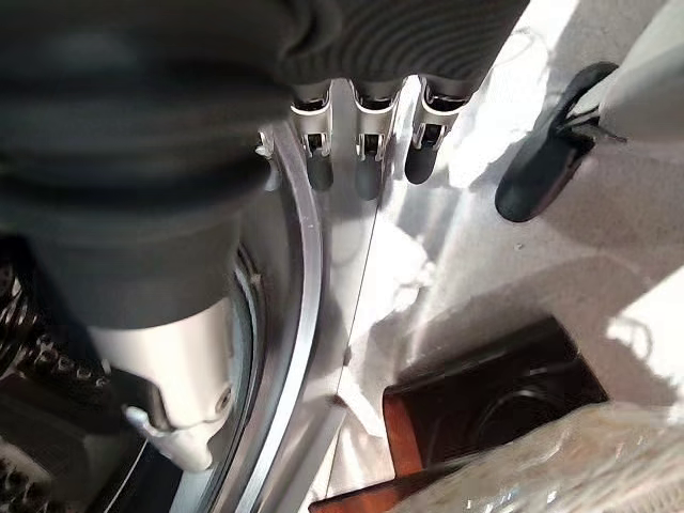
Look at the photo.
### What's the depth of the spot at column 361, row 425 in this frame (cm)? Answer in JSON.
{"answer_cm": 65.9}

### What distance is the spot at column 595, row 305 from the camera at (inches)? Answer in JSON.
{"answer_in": 18.8}

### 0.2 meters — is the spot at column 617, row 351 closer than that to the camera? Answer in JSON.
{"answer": false}

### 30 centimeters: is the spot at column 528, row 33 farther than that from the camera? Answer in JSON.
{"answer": true}

